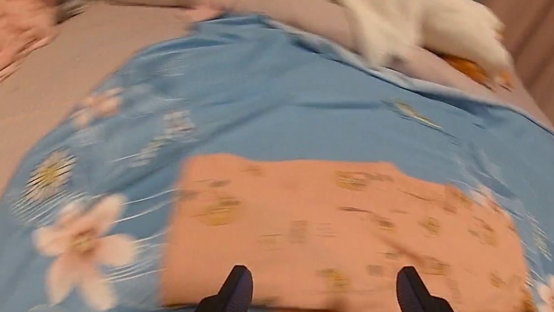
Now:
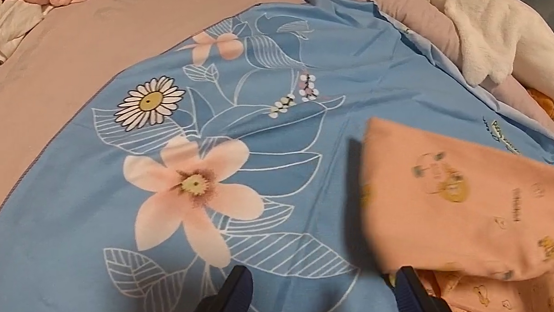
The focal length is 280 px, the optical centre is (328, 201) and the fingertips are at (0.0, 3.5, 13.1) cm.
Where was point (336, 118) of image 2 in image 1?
[204, 148]
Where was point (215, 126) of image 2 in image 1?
[101, 183]
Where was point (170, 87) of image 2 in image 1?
[66, 156]
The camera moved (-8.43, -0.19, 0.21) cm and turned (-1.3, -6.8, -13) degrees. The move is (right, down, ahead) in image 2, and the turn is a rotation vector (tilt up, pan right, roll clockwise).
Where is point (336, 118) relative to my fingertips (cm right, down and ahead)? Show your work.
Same point in image 1: (204, 148)
Lens distortion: too large to triangulate
Depth by eye: about 26.6 cm
Right of the camera: about 0.8 cm
Down from the camera: about -8.1 cm
Offset = (right, down, depth) - fingertips = (0.8, -8.1, 26.6) - (0.0, 3.5, 13.1) = (0.8, -11.6, 13.5) cm
Is that point where the fingertips would close? no
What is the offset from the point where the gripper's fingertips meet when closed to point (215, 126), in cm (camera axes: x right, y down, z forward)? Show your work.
Same point in image 1: (101, 183)
Lens distortion: too large to triangulate
Depth by eye: about 20.9 cm
Right of the camera: about -9.2 cm
Down from the camera: about -6.1 cm
Offset = (right, down, depth) - fingertips = (-9.2, -6.1, 20.9) - (0.0, 3.5, 13.1) = (-9.2, -9.6, 7.8) cm
Is that point where the fingertips would close? no
